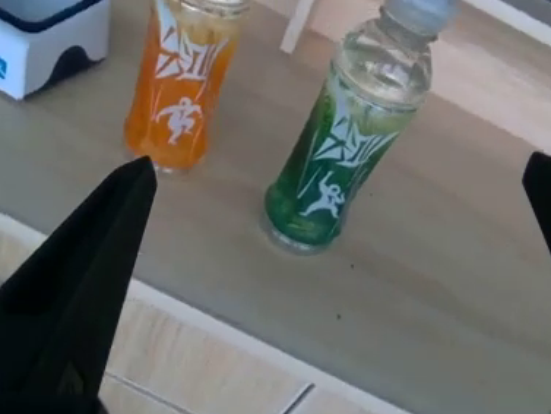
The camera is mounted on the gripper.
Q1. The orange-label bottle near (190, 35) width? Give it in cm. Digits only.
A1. 5.8

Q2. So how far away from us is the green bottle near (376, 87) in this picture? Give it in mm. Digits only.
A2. 287

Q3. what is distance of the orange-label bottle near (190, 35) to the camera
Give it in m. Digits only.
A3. 0.310

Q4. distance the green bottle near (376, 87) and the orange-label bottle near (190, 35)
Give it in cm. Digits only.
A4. 12.5

